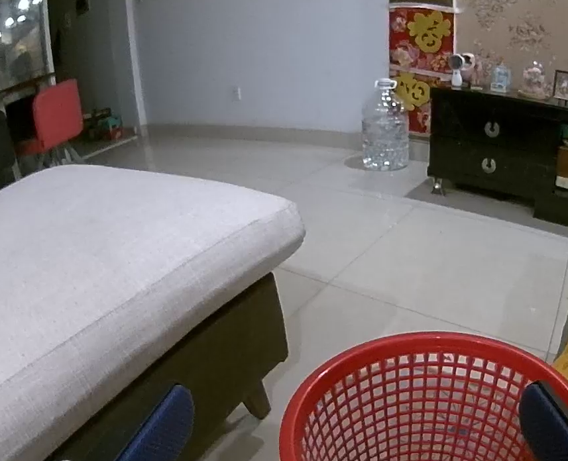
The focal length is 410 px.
**does the point at (488, 241) exceed 2 m in distance from the camera
A) No
B) Yes**
A) No

**Is the point at (140, 55) nearer to the point the photo was taken from than the dark TV cabinet at pixel (515, 144)?
A) No
B) Yes**
A) No

**What distance is the point at (141, 79) from the camera at?
A) 0.8 m
B) 0.4 m
C) 1.7 m
D) 3.4 m**
D) 3.4 m

